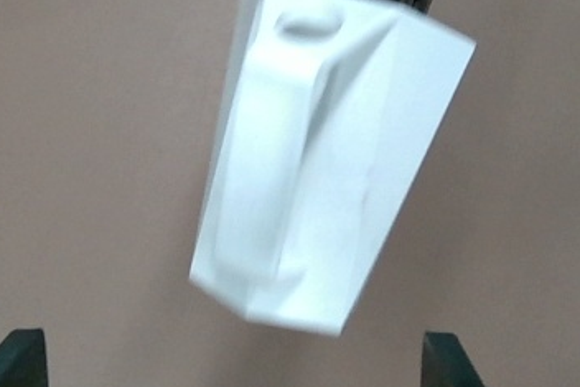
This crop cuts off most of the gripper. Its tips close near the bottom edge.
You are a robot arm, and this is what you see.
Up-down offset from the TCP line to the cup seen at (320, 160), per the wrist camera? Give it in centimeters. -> up 4.5
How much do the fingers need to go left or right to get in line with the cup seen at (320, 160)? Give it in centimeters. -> right 2.7
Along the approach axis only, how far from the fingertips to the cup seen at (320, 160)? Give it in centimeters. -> 7.3
